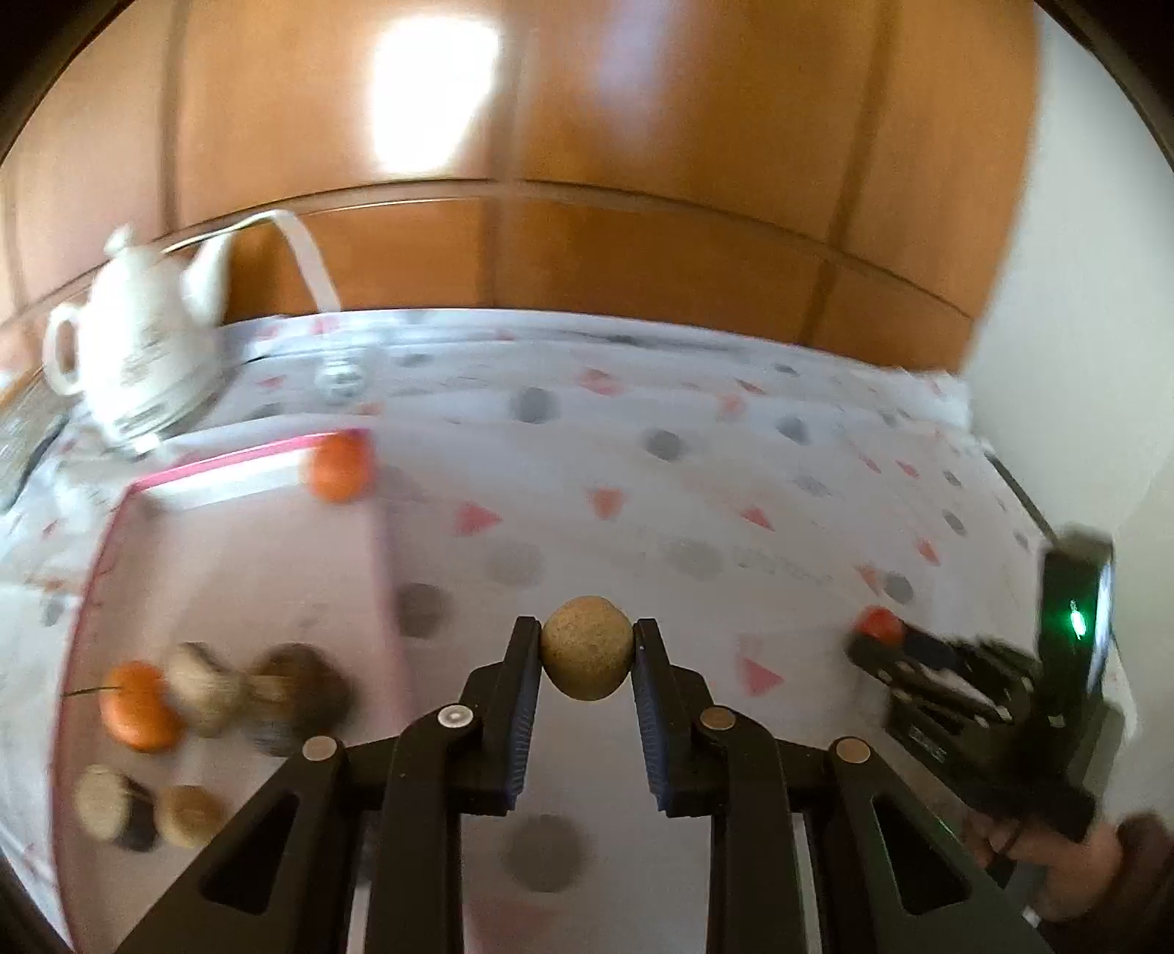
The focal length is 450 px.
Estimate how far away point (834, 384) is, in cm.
46.8
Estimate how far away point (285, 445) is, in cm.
22.6
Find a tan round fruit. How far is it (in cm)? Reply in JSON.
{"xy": [585, 661], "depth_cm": 10.7}
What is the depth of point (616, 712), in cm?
17.7
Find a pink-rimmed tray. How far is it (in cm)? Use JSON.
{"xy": [221, 467], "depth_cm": 20.9}
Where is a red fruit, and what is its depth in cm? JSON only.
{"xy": [881, 624], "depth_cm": 21.1}
